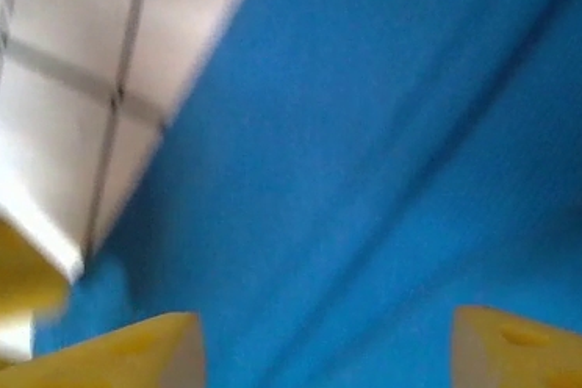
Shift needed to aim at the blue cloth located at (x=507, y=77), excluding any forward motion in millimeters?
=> 41 mm to the right, then 19 mm up
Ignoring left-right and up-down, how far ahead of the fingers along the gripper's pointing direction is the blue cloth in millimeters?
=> 59 mm
